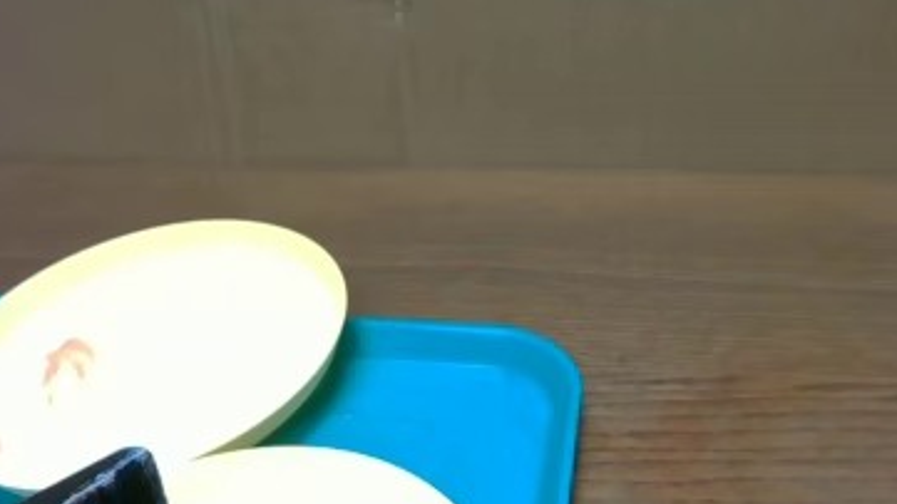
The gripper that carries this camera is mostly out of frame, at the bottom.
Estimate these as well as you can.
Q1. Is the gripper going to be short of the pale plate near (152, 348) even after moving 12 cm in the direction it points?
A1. Yes

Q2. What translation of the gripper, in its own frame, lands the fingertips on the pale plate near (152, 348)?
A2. 20.8 cm left, 17.5 cm down and 27.5 cm forward

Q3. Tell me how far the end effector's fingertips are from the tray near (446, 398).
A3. About 30.2 cm

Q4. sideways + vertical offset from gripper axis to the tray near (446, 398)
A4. 5.0 cm left and 17.7 cm down

